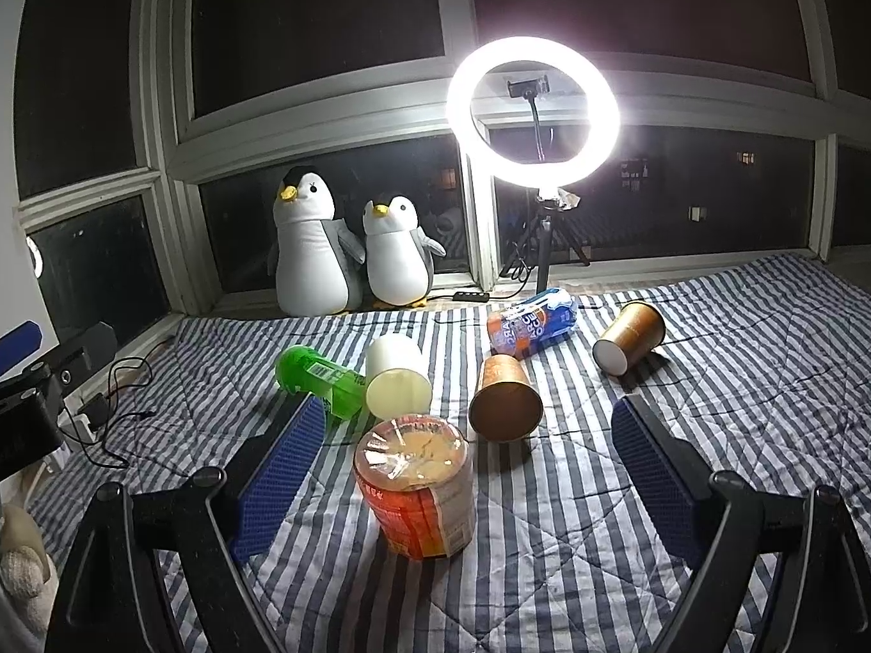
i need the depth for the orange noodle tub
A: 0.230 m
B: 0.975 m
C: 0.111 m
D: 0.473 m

A: 0.230 m

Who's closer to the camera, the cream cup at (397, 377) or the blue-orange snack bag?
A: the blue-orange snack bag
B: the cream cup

B: the cream cup

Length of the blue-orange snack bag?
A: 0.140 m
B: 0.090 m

A: 0.140 m

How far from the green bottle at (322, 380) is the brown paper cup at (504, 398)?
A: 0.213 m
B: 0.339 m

A: 0.213 m

